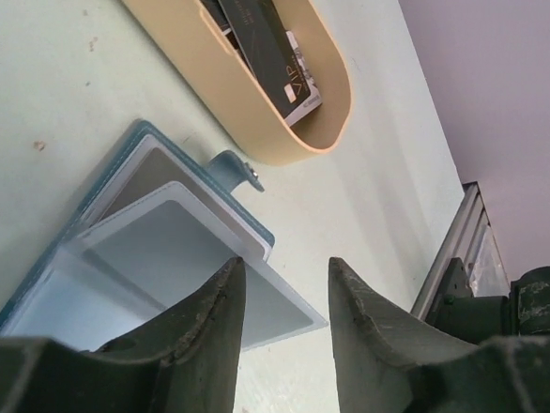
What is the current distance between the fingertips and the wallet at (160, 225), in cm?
4.8 centimetres
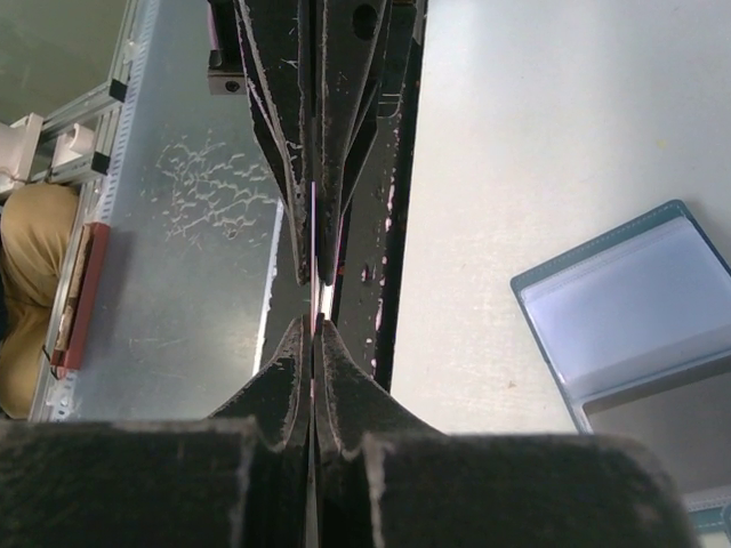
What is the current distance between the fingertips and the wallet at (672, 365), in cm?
21.3 centimetres
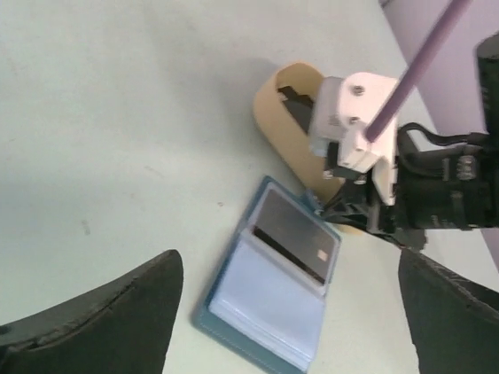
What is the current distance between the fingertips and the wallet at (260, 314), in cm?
14.8 centimetres
